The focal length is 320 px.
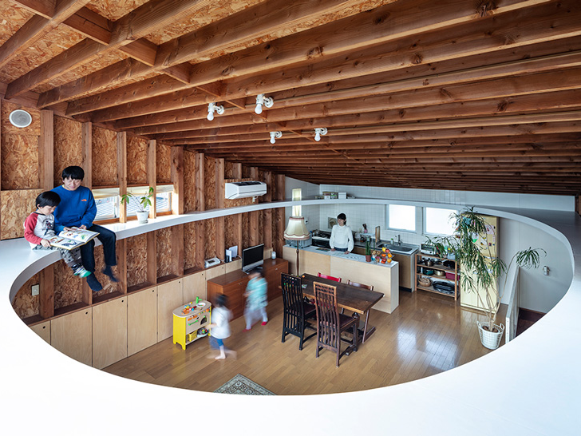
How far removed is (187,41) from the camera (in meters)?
1.96

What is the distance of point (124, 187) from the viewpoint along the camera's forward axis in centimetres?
455

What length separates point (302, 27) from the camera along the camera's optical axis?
1793 millimetres

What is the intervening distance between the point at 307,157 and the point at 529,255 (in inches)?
153

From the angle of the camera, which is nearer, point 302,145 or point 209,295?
point 302,145

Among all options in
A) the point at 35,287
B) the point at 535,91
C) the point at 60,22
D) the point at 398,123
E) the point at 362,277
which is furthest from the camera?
the point at 362,277

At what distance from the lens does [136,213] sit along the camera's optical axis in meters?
4.70

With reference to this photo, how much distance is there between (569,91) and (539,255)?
13.7 feet

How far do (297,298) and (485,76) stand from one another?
12.3 ft

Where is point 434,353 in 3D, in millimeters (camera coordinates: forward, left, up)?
(4535, -2074, -1946)

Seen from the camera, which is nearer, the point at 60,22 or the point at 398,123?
the point at 60,22

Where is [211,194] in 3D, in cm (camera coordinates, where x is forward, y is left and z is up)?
(598, 147, 44)

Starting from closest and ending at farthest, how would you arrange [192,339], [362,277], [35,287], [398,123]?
[398,123] → [35,287] → [192,339] → [362,277]

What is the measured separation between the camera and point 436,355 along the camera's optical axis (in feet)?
14.7

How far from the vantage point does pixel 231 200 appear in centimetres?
625

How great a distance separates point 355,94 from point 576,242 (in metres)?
2.77

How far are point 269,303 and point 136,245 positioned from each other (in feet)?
9.01

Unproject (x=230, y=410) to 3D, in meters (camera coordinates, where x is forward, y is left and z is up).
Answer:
(0.91, 0.17, -0.55)

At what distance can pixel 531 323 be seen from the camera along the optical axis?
5289mm

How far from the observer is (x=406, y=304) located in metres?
6.20

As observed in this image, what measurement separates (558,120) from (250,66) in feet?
7.94

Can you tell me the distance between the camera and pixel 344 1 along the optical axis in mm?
1309
